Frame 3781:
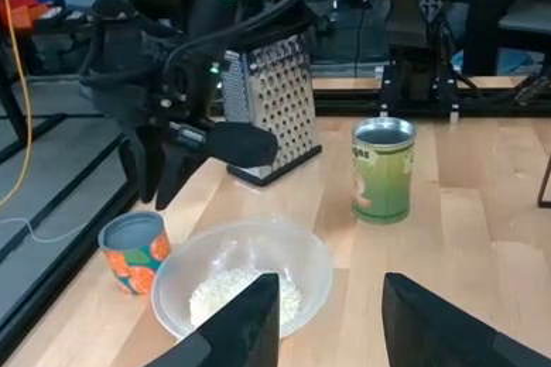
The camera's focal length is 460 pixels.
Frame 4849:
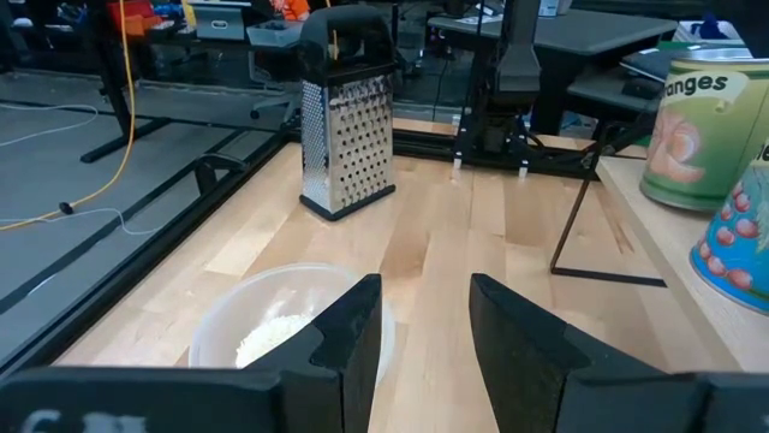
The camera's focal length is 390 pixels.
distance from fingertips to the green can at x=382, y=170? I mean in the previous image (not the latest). ~38.0 cm
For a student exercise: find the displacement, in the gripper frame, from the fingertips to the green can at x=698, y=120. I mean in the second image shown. 19.5 cm to the right, then 3.1 cm up, then 16.6 cm forward
